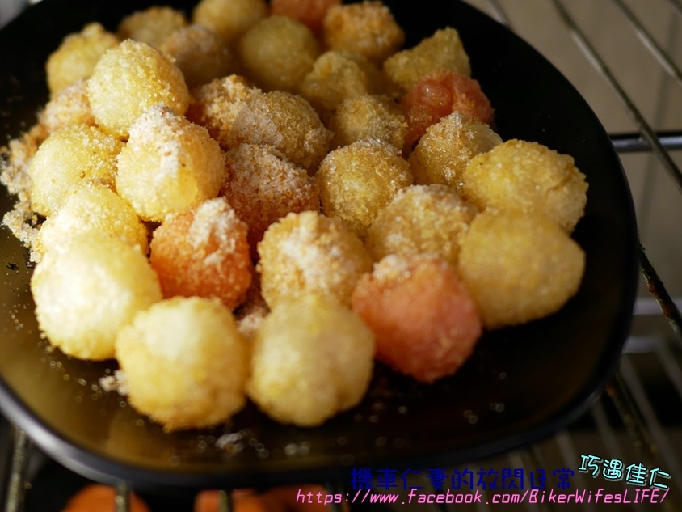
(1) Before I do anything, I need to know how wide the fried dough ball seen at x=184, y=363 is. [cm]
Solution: 3.0 centimeters.
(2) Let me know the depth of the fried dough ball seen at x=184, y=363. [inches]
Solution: 11.6 inches.
